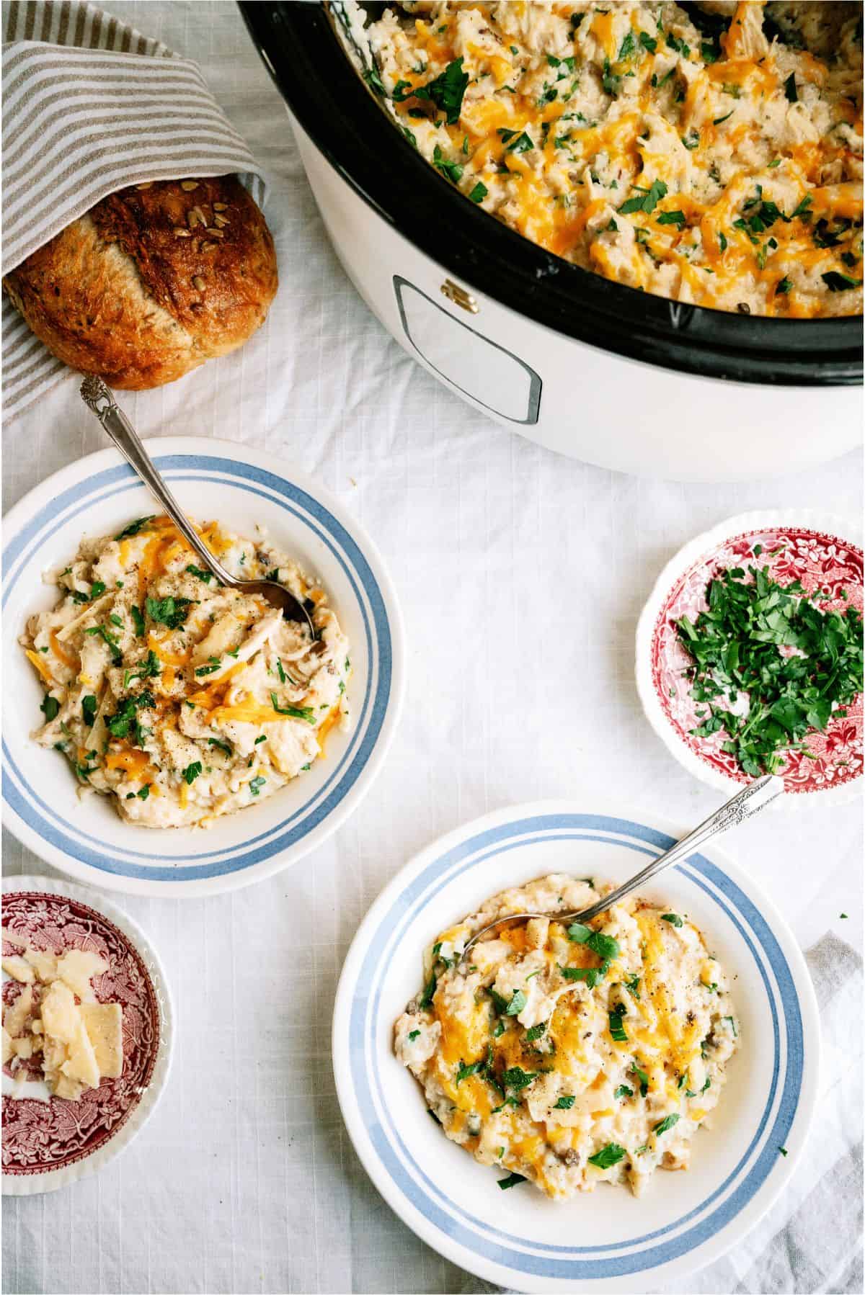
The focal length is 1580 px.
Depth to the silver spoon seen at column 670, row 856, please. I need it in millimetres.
714
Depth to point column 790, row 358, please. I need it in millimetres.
556
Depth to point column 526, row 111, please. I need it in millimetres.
626
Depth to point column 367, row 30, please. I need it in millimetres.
633
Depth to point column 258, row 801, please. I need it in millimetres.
729
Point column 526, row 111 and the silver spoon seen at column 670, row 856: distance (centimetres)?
33
